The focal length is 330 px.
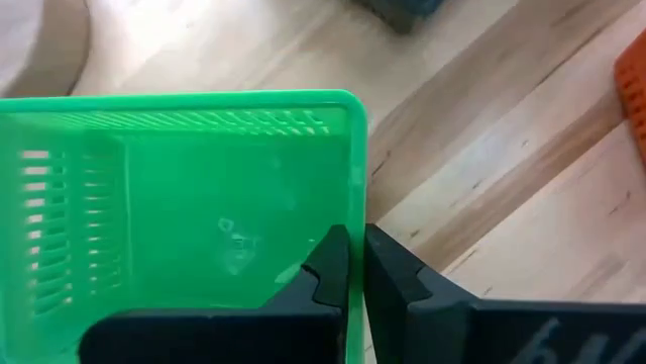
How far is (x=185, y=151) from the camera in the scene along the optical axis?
185 mm

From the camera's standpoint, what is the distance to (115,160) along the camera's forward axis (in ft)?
0.61

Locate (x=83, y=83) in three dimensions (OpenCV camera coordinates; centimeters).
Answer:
(-16.6, -6.9, 22.2)

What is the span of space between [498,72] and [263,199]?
0.525 ft

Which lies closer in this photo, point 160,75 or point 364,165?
point 364,165

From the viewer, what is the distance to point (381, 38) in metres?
0.20

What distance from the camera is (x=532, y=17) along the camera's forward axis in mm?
198

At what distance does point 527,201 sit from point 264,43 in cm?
18.8

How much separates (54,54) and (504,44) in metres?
0.28

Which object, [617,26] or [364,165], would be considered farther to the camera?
[617,26]

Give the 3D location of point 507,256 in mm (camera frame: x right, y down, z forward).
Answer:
(104, 41, 186)

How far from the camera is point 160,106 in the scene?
106 mm

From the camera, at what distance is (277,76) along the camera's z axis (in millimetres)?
209

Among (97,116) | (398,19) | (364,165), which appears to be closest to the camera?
(364,165)

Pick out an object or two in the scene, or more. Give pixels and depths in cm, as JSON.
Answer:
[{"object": "green basket", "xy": [182, 202], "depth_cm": 18.8}]

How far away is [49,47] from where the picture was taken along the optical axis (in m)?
0.20

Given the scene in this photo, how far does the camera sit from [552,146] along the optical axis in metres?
0.19

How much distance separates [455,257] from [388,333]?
0.13 metres
